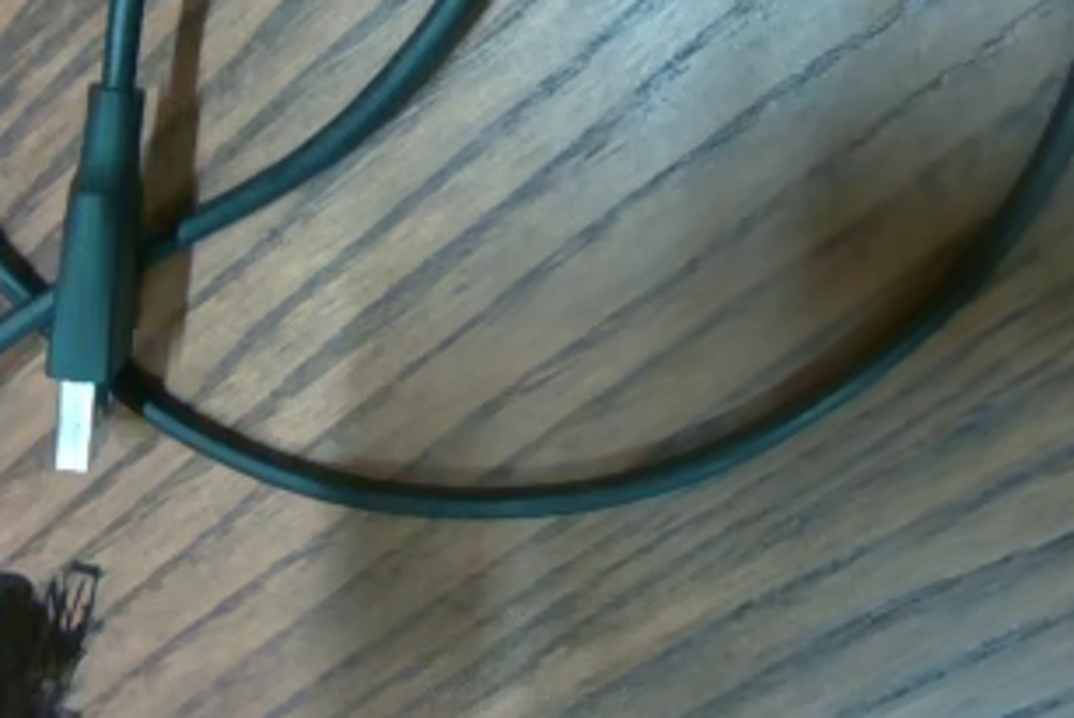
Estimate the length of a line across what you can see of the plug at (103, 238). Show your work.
True size ≈ 5.2 cm
Opposite edges: (74, 471), (122, 89)
Size in the image = √((122 − 74)² + (471 − 89)²) = 385 px
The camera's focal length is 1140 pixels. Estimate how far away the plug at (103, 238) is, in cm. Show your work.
Distance from the camera = focal length × true size ÷ size in the image = 1140 × 5.2 ÷ 385 = 15.4 cm
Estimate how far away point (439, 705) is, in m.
0.155
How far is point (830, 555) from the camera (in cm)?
14.3
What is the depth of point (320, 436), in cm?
15.5
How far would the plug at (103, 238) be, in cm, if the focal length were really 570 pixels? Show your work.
Distance from the camera = focal length × true size ÷ size in the image = 570 × 5.2 ÷ 385 = 7.7 cm
